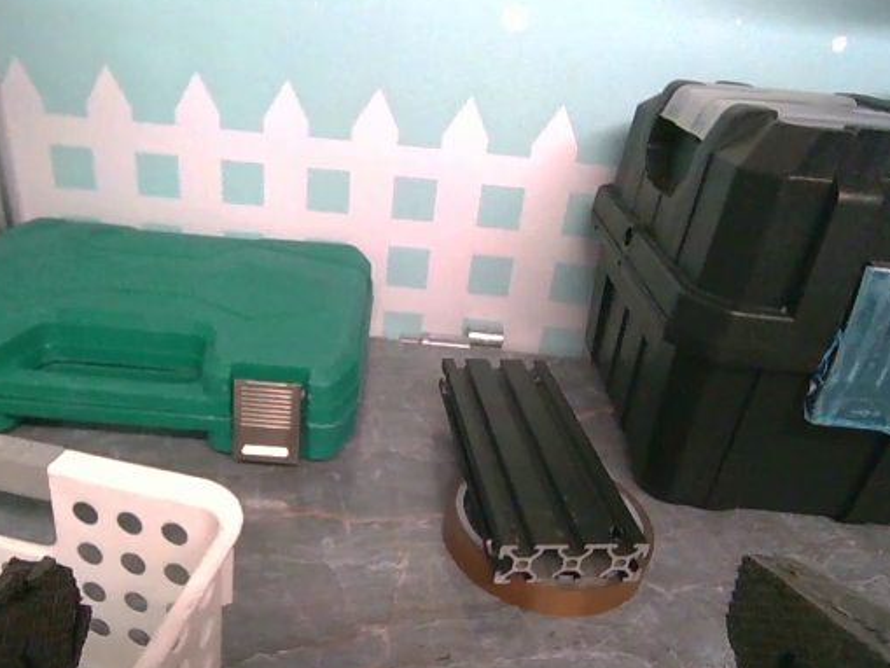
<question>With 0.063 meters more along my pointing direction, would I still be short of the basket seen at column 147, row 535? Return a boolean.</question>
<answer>true</answer>
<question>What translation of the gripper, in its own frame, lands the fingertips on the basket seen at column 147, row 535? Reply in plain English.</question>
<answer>The TCP reaches the basket seen at column 147, row 535 after a tool-frame translation of 0.084 meters left, 0.064 meters down and 0.101 meters forward.</answer>
